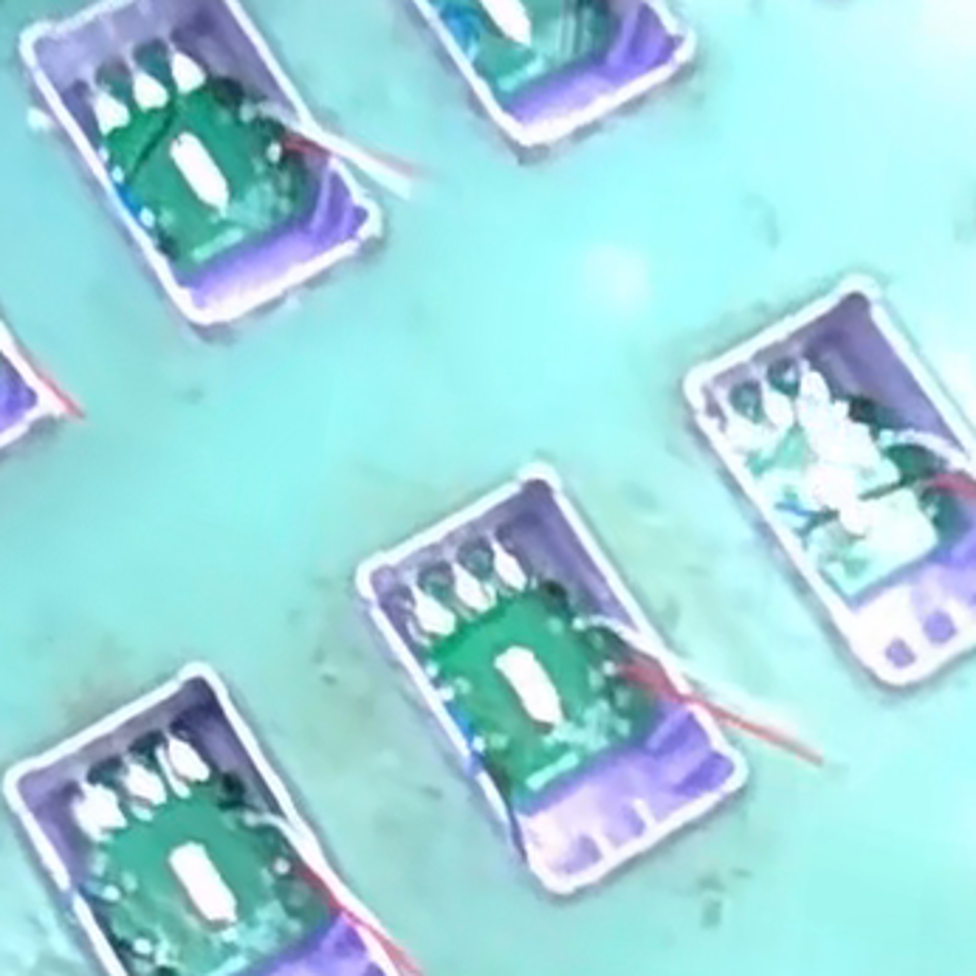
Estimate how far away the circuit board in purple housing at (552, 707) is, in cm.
17.8
